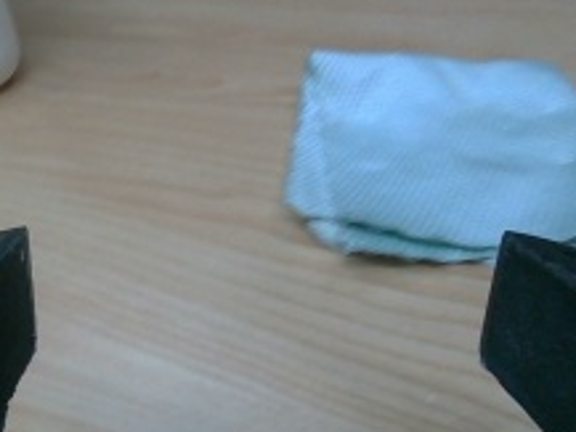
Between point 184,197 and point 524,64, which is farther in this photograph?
point 524,64

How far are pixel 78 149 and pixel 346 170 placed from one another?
136 mm

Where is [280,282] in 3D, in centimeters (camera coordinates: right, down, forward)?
(-0.3, 2.4, 20.8)

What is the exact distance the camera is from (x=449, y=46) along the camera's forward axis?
347mm

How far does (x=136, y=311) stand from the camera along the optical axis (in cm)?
19.9

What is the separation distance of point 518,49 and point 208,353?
253 mm

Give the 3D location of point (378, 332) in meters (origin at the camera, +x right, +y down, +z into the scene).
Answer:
(0.028, 0.038, 0.190)

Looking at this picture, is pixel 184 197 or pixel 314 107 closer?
pixel 184 197

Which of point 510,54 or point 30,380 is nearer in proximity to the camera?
point 30,380

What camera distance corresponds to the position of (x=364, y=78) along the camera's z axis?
285mm

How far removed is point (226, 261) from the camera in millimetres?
218

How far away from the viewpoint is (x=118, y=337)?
189 millimetres

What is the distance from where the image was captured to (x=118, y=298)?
0.20m

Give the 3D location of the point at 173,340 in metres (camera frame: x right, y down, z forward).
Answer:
(-0.038, 0.042, 0.188)

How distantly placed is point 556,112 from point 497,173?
54 mm

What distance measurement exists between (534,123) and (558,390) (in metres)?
0.20

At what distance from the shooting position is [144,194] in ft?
0.82

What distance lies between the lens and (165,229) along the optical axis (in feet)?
0.76

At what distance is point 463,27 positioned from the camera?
36.5cm

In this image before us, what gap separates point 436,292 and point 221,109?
6.14 inches

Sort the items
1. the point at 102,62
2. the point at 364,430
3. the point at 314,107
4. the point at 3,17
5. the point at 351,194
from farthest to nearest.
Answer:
the point at 102,62 → the point at 3,17 → the point at 314,107 → the point at 351,194 → the point at 364,430

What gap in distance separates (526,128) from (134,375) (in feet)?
0.63

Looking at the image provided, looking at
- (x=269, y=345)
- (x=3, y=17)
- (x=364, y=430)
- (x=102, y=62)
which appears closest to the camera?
(x=364, y=430)
